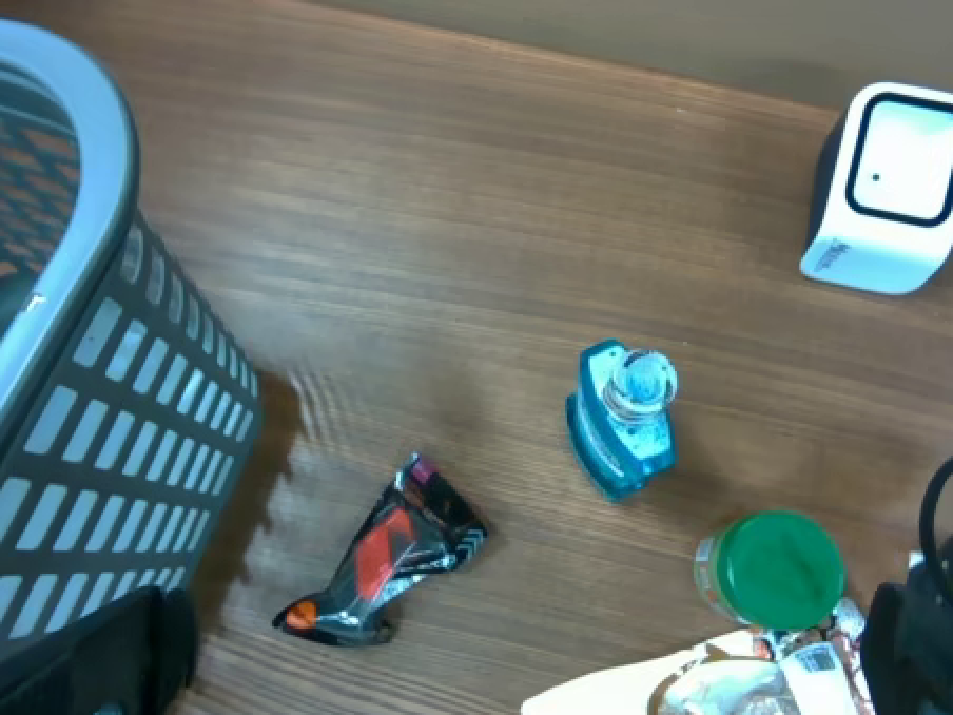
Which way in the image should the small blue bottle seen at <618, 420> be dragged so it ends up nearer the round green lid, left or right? right
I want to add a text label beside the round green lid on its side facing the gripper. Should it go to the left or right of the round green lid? left
